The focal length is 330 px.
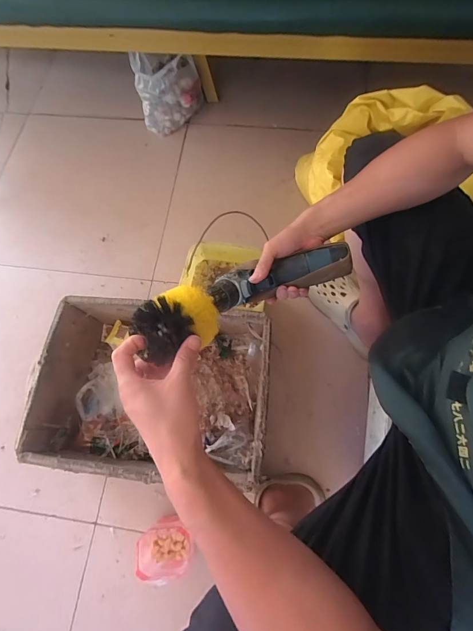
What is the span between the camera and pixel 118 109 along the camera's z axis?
1.095 meters

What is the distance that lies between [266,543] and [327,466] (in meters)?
0.549

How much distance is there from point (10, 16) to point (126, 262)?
0.595 meters

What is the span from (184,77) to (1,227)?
0.717 meters

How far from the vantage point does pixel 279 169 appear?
3.207ft

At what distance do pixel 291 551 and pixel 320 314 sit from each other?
631mm

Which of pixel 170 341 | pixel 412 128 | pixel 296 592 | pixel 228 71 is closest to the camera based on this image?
pixel 296 592

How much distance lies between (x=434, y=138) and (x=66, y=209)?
990 mm

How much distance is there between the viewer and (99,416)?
0.735m

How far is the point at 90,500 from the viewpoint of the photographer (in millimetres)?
771

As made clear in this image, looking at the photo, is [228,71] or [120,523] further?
[228,71]

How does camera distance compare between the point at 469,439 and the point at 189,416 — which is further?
the point at 469,439

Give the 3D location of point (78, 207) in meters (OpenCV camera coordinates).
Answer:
(-0.499, -0.343, 1.016)

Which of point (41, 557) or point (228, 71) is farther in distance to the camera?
point (228, 71)

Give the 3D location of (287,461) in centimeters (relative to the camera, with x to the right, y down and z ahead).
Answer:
(11.4, 33.1, 78.4)

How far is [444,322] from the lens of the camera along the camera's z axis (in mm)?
470

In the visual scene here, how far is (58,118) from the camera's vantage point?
3.619ft

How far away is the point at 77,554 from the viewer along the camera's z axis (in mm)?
740

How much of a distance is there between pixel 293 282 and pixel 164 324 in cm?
21.8

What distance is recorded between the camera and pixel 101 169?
3.464 ft

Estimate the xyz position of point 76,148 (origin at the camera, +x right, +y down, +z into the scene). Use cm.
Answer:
(-54.2, -56.7, 108.0)

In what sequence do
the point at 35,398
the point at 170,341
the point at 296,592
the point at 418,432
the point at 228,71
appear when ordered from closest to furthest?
the point at 296,592 < the point at 170,341 < the point at 418,432 < the point at 35,398 < the point at 228,71

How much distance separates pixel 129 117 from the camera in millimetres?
1088
